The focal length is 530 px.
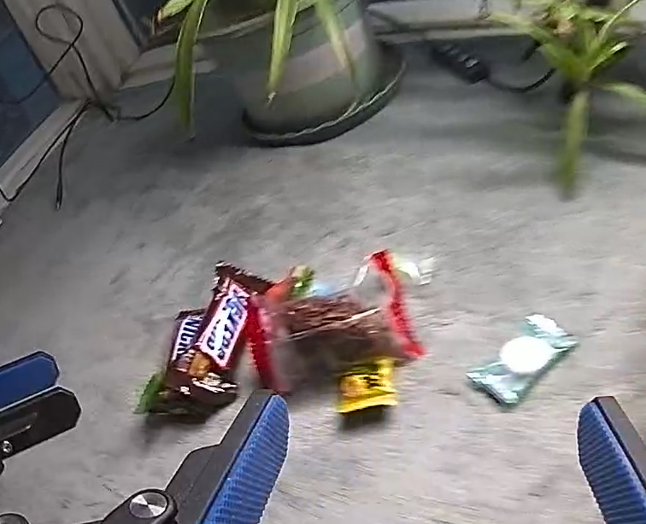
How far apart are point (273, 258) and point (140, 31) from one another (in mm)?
605

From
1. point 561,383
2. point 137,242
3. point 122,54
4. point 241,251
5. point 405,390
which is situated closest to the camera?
point 561,383

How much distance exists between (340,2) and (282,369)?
0.26 metres

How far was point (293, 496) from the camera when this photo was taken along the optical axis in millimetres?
232

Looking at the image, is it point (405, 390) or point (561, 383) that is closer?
point (561, 383)

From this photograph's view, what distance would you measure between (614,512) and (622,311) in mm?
169

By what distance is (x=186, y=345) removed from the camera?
0.980ft

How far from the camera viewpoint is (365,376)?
0.25 metres

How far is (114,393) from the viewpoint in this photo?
0.33 m

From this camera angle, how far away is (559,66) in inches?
10.64

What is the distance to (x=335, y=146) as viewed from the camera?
1.316 ft

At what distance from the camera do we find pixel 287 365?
265 millimetres

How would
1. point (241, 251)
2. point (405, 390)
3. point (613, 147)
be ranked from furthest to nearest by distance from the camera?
point (241, 251) → point (613, 147) → point (405, 390)

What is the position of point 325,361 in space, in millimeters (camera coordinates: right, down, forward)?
(0, 48, 255)

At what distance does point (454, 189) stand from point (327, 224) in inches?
3.35

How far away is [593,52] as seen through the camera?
0.25 meters

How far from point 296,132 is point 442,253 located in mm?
179

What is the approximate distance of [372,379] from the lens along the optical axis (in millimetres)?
246

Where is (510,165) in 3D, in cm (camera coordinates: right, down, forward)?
(11.7, -6.2, 31.6)

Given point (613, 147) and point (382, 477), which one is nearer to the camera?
point (382, 477)

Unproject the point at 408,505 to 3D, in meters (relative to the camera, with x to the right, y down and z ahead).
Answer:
(0.033, 0.105, 0.208)

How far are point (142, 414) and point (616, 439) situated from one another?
0.28 metres

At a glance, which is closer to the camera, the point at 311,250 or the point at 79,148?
the point at 311,250
